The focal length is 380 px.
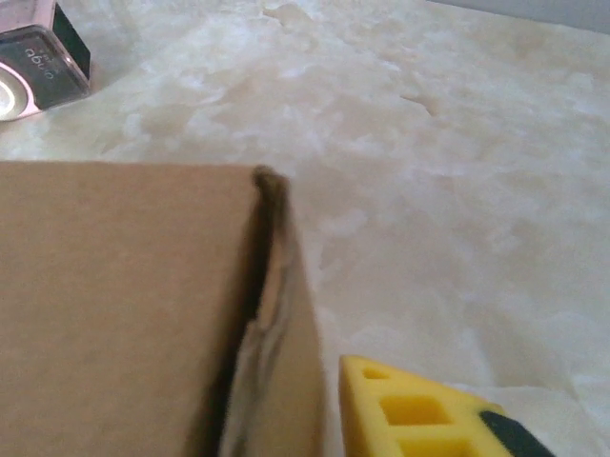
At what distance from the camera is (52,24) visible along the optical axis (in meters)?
0.257

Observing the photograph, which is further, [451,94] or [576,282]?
[451,94]

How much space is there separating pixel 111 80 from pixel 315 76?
0.166 meters

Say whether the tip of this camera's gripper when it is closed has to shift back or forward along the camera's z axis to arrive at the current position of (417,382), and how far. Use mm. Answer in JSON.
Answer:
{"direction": "back", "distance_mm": 18}

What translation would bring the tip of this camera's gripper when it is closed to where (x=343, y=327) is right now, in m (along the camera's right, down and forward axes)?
(0.018, 0.010, 0.086)

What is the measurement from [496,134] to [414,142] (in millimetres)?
49

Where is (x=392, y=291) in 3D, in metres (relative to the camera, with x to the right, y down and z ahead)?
(0.043, 0.029, 0.185)

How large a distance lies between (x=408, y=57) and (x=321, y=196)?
0.447ft

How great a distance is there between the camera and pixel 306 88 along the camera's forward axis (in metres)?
0.267

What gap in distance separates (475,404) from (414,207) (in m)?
0.151

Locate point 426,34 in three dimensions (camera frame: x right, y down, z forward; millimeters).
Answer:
(92, -150, 282)

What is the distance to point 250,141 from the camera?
0.810 ft

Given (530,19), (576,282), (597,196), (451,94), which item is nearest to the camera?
(576,282)

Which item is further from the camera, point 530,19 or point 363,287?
point 530,19

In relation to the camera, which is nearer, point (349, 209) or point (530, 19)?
point (349, 209)

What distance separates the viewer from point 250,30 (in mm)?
311

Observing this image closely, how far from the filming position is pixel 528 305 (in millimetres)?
174

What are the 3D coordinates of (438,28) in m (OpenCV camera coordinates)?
(0.103, -0.157, 0.285)

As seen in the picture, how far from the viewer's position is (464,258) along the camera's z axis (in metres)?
0.190

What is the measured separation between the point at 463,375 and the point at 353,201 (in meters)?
0.104

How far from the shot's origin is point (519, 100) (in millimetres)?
239

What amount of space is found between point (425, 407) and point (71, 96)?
0.328 metres

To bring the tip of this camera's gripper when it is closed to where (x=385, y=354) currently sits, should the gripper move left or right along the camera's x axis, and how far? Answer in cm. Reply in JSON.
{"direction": "right", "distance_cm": 3.6}

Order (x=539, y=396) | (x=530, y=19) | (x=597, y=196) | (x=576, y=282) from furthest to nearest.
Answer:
1. (x=530, y=19)
2. (x=597, y=196)
3. (x=576, y=282)
4. (x=539, y=396)

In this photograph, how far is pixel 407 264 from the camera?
0.629 ft

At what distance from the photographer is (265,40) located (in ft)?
0.989

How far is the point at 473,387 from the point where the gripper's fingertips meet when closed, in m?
0.103
